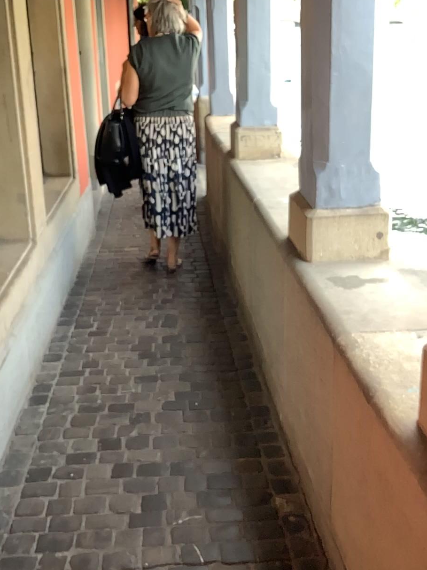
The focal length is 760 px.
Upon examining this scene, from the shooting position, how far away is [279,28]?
421 centimetres

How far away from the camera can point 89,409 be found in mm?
3008

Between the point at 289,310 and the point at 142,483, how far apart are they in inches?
29.7

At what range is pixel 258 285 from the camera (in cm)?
326

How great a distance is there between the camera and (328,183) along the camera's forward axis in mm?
2443

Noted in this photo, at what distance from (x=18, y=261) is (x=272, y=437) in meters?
1.38

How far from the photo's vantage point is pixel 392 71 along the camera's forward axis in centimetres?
239

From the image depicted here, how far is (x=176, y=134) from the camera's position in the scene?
14.6ft

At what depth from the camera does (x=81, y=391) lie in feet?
10.3

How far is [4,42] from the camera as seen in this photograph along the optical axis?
10.6ft

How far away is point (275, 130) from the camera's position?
14.3 ft

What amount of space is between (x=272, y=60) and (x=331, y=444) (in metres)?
2.81

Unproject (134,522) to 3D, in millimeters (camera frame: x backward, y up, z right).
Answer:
(-2336, -722, -240)

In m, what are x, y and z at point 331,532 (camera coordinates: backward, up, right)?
(-2.11, -0.68, 0.33)

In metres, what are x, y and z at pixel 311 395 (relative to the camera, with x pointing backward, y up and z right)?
(-2.23, -0.32, 0.28)

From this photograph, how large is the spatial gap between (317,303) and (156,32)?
8.86 ft

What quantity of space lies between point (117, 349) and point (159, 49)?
5.96 ft
